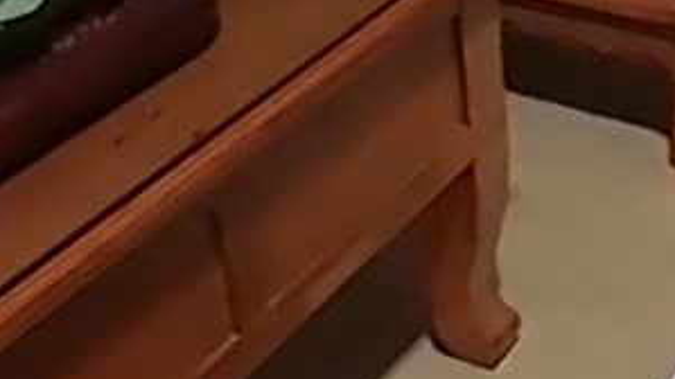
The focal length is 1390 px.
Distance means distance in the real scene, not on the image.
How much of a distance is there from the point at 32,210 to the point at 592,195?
903 millimetres

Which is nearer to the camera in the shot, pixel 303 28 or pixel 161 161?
pixel 161 161

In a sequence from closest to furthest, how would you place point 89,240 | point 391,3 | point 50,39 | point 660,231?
1. point 89,240
2. point 50,39
3. point 391,3
4. point 660,231

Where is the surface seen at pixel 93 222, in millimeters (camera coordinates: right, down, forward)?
(-152, 20, 865)

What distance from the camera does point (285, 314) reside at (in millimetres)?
1087

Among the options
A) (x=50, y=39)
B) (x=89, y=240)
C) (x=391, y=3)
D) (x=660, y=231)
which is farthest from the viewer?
(x=660, y=231)

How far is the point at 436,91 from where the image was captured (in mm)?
1180

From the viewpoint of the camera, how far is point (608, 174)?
5.383 feet

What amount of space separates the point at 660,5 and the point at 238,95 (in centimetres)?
70.1

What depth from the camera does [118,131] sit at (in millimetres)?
938

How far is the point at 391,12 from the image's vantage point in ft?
3.461

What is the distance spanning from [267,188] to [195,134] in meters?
0.137

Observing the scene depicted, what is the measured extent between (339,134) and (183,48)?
15.3cm

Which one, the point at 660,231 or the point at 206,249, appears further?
the point at 660,231

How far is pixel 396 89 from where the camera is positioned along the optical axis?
114.0 cm

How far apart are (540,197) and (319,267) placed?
0.573m

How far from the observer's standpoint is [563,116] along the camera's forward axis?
5.531 ft

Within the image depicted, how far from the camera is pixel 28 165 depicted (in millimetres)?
921

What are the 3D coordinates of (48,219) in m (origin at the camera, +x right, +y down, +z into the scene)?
(-0.179, 0.019, 0.861)

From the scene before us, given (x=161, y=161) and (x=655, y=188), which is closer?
(x=161, y=161)

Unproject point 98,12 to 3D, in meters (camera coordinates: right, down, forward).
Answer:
(-0.169, -0.125, 0.973)

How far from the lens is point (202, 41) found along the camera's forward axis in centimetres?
103.4

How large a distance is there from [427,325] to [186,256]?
539mm
